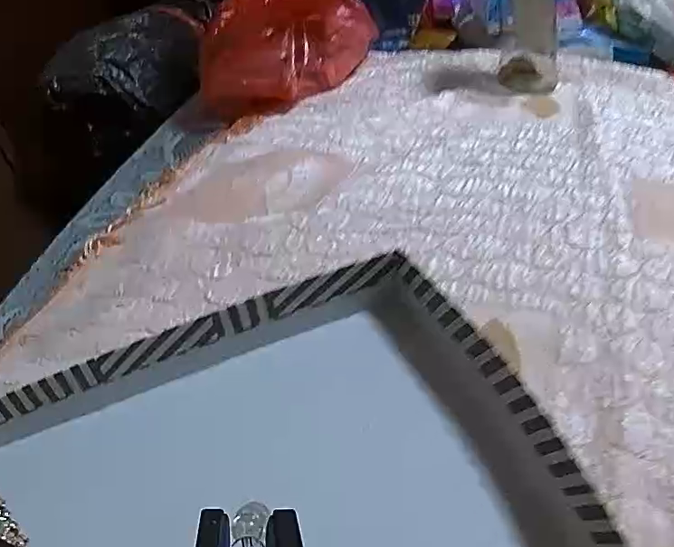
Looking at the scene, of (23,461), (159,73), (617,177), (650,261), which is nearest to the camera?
(23,461)

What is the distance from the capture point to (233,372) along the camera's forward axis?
303 mm

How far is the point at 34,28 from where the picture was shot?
94.4 centimetres

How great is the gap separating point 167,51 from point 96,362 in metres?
0.709

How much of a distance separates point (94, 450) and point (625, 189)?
442 mm

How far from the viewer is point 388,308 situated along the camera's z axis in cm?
32.5

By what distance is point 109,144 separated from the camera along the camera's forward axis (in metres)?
0.760

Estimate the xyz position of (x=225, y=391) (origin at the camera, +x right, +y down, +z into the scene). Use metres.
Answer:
(-0.060, 0.064, 0.294)

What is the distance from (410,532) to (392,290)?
0.144 m

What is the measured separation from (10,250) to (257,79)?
19.02 inches

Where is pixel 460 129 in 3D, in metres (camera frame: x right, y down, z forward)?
(0.123, -0.142, 0.524)

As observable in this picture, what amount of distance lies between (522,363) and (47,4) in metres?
1.149

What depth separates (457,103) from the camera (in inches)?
22.39

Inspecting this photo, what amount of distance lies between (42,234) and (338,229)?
0.638 metres

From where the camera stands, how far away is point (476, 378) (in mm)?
267

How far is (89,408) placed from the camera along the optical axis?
11.29 inches

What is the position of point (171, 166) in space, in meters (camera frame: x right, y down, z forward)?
(-0.166, -0.115, 0.556)

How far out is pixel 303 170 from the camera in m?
0.477

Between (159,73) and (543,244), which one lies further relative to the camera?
(159,73)

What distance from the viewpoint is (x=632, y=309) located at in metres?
0.319

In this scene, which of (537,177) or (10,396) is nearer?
(10,396)

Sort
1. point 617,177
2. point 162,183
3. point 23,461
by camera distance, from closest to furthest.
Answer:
point 23,461 → point 617,177 → point 162,183

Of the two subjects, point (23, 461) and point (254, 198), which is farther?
point (254, 198)
